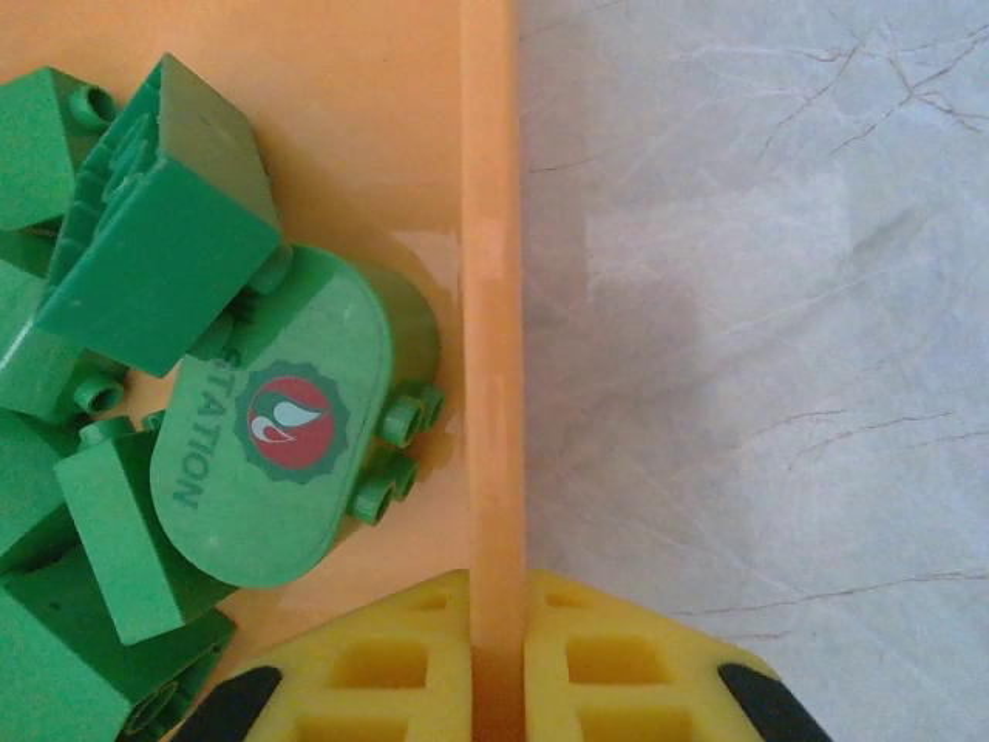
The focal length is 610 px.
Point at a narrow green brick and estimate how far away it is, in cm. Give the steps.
Position in the image: (152, 591)
Endpoints: (86, 427), (181, 624)
Span in the image = √((181 − 86)² + (624 − 427)²) = 219 px
True span ≈ 4.3 cm
Distance = focal length × true span / span in the image = 610 × 4.3 / 219 = 12.0 cm
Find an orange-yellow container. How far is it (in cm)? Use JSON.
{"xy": [379, 101], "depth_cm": 12.9}
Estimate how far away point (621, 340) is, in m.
0.128
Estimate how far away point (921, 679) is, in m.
0.120
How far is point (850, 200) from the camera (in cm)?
11.7
